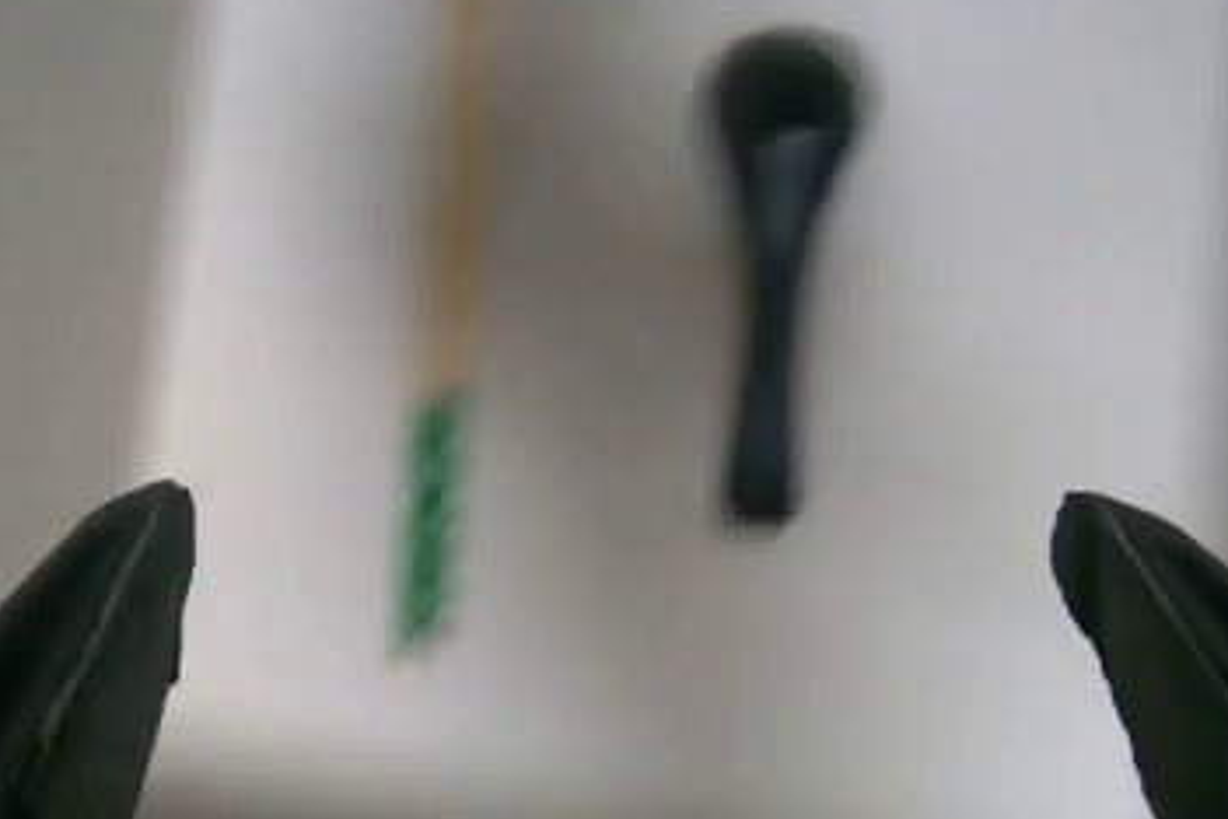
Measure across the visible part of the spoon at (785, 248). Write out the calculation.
Physical size ≈ 13.6 cm
Opposite edges: (785, 29), (785, 519)
Size in the image = 519 − 29 = 490 px
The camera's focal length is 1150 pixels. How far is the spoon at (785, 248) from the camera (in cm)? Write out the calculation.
Distance = focal length × physical size / size in the image = 1150 × 13.6 / 490 = 31.9 cm
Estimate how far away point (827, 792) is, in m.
0.319
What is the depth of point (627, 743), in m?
0.327
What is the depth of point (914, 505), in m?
0.321
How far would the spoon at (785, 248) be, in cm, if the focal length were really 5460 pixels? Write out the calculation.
Distance = focal length × physical size / size in the image = 5460 × 13.6 / 490 = 151.5 cm
